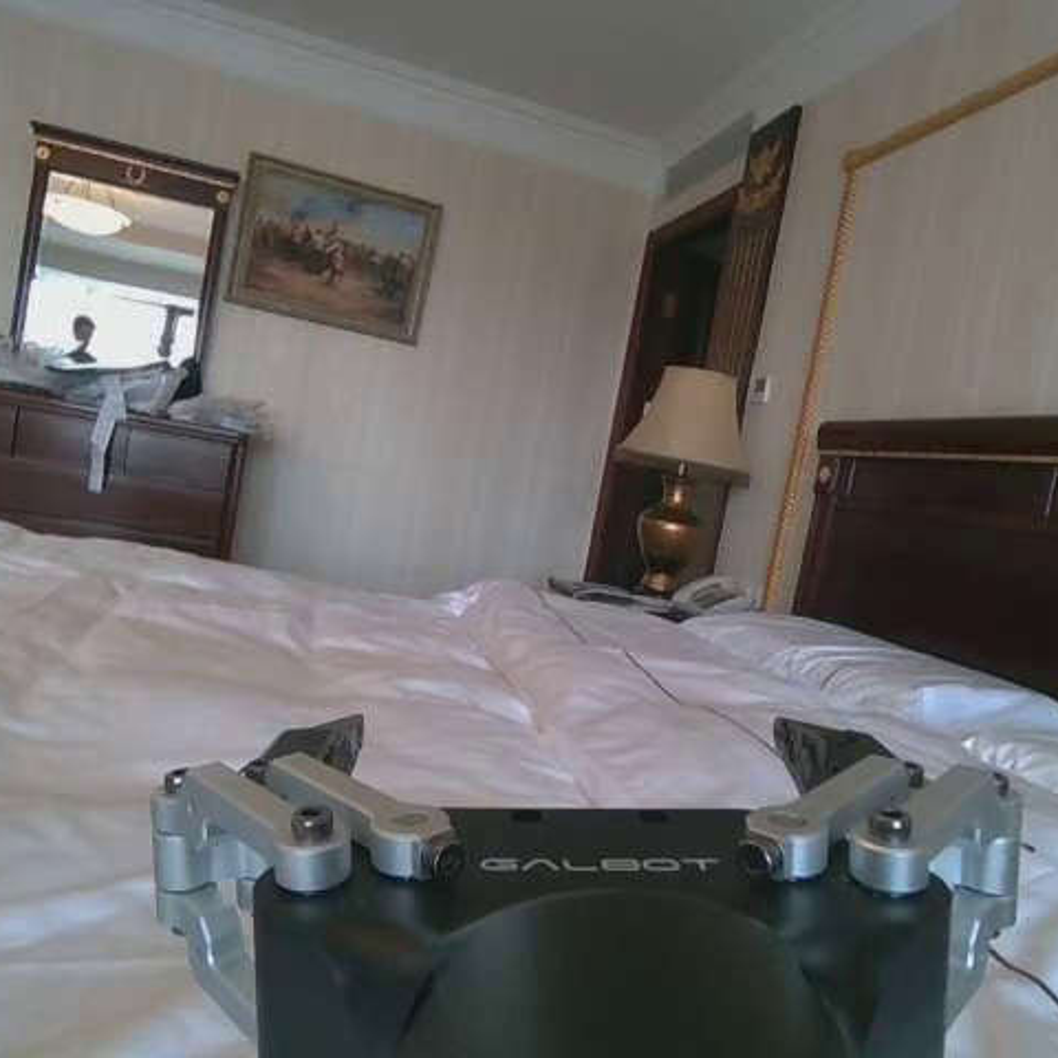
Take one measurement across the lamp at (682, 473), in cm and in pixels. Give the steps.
Physical span ≈ 58.6 cm
Edges: (669, 369), (692, 553)
Apparent span = √((692 - 669)² + (553 - 369)²) = 185 px
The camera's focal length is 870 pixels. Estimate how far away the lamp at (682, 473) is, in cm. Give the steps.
Distance = focal length · physical span / apparent span = 870 · 58.6 / 185 = 275.6 cm
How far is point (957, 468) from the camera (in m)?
1.883
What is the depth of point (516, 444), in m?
3.971
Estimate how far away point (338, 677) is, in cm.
106.9
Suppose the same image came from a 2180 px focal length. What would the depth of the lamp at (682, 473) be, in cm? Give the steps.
Distance = focal length · physical span / apparent span = 2180 · 58.6 / 185 = 690.5 cm
